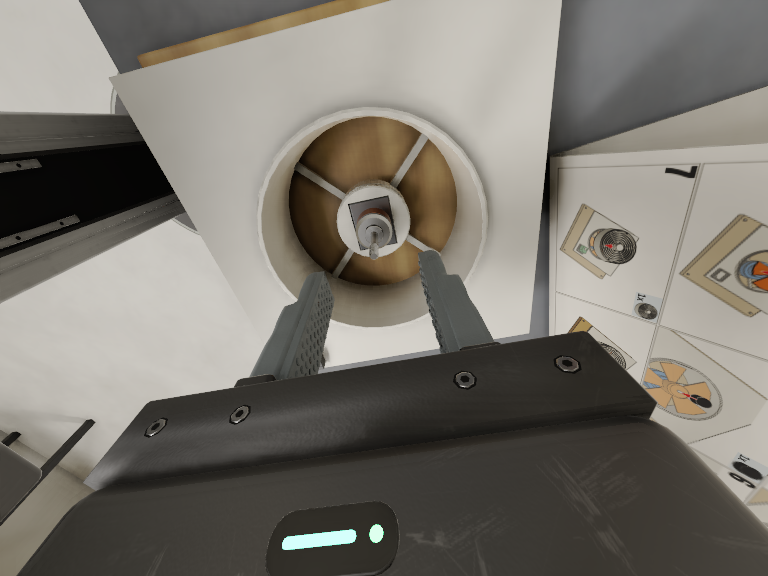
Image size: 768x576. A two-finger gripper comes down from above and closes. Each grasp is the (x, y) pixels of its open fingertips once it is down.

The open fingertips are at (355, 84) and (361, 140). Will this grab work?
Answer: Yes

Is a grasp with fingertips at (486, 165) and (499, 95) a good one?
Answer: No

